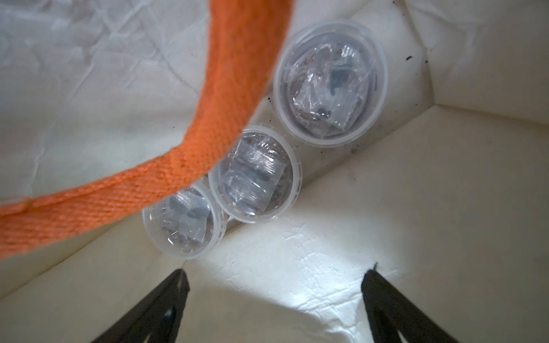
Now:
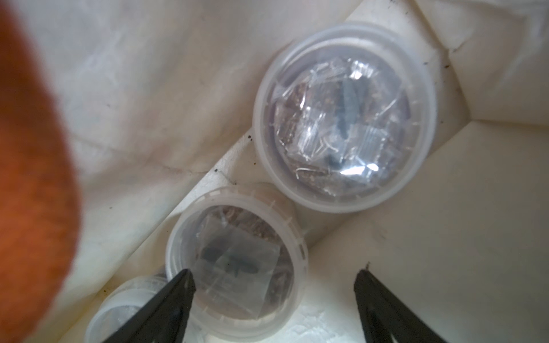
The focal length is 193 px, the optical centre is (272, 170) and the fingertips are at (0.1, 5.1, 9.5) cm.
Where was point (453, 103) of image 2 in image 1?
[426, 91]
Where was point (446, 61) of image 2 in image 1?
[425, 57]
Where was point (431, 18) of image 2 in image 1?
[416, 22]
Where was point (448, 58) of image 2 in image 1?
[426, 55]
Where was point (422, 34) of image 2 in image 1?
[411, 33]
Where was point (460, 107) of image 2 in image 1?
[429, 94]
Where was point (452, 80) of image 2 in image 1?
[427, 72]
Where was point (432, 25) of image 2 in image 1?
[417, 27]
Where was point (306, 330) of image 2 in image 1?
[291, 235]
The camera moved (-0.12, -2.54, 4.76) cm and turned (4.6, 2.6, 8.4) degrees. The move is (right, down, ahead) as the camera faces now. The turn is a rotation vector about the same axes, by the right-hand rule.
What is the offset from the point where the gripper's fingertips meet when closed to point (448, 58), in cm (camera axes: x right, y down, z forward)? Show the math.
Match in image 1: (426, 55)
Lens distortion: small
Corrected for the turn = (426, 55) rotated by (-4.6, -2.6, -8.4) degrees = (390, 60)
Parallax in x = 390 - 448 = -58 px
Pixels from centre = 390 - 272 = 118 px
Depth = (focal length · move right - pixels from centre · move ahead) / parallax = (193 · (-0.12) - 118 · 4.76) / (-58) = (-23.16 - 561.68) / (-58) = -584.84 / (-58) = 10.1 cm
Right of the camera ≈ 9.2 cm
Down from the camera ≈ -5.5 cm
From the fingertips = (right, down, depth) - fingertips = (9.2, -5.5, 10.1) - (0.1, 5.1, 9.5) = (9.1, -10.6, 0.6) cm
Is that point where the fingertips would close? no
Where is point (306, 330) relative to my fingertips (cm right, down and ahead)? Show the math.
Match in image 1: (291, 235)
Lens distortion: small
Corrected for the turn = (291, 235) rotated by (-4.6, -2.6, -8.4) degrees = (293, 249)
Parallax in y = 249 - 330 = -81 px
Pixels from centre = 249 - 170 = 79 px
Depth = (focal length · move down - pixels from centre · move ahead) / parallax = (193 · (-2.54) - 79 · 4.76) / (-81) = (-490.22 - 376.04) / (-81) = -866.26 / (-81) = 10.7 cm
Right of the camera ≈ 1.9 cm
Down from the camera ≈ 8.3 cm
From the fingertips = (right, down, depth) - fingertips = (1.9, 8.3, 10.7) - (0.1, 5.1, 9.5) = (1.8, 3.2, 1.2) cm
Is that point where the fingertips would close? no
